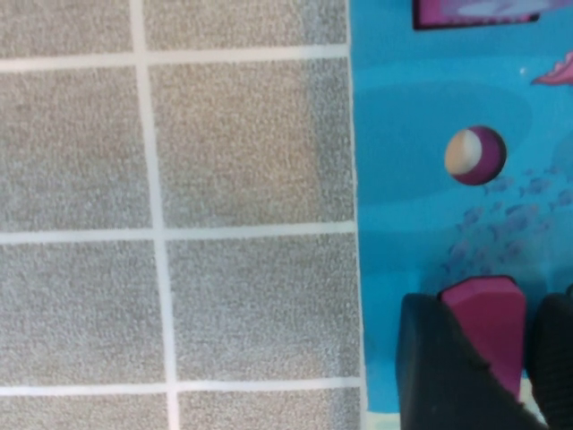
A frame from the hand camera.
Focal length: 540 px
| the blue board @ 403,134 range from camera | 114 mm |
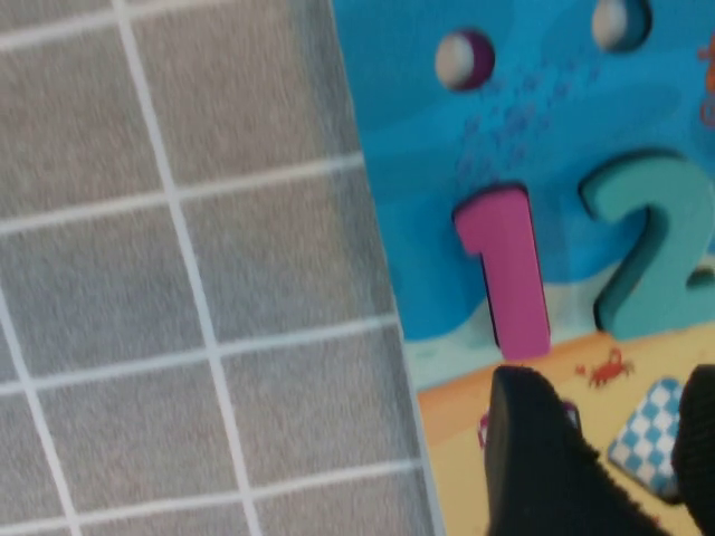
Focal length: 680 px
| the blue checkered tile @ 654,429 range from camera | 173 mm |
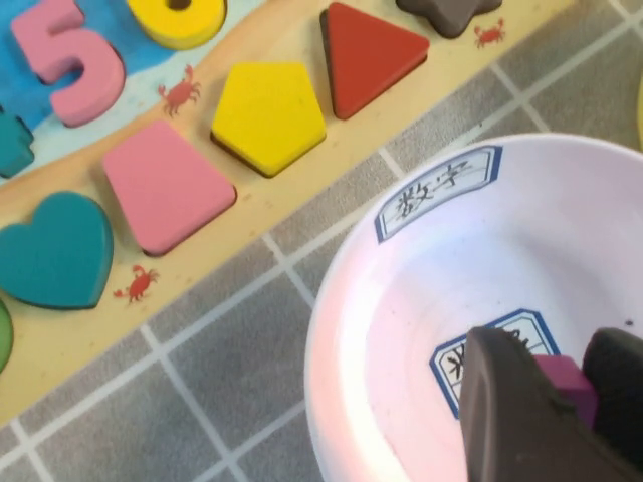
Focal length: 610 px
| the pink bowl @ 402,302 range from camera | 195 mm |
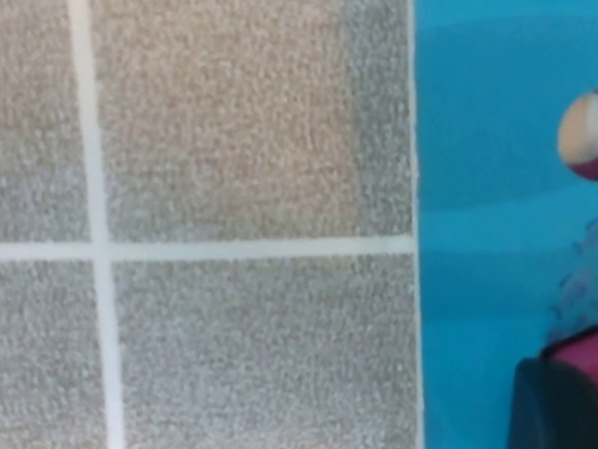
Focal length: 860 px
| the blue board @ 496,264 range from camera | 119 mm |
